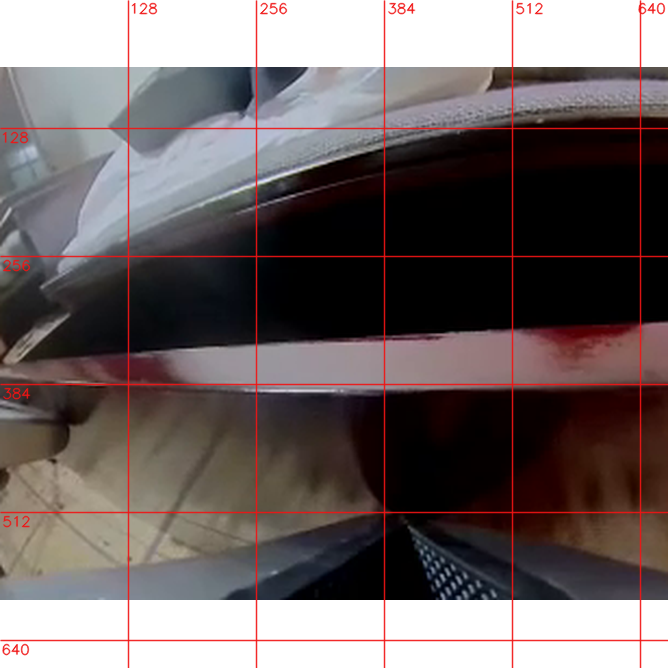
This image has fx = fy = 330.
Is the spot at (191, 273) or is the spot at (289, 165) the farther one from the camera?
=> spot at (191, 273)
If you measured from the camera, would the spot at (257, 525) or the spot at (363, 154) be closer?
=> spot at (363, 154)
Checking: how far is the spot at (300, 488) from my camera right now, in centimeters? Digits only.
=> 50.1
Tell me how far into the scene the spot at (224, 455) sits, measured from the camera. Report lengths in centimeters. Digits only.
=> 61.3
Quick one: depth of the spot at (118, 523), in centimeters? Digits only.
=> 61.0
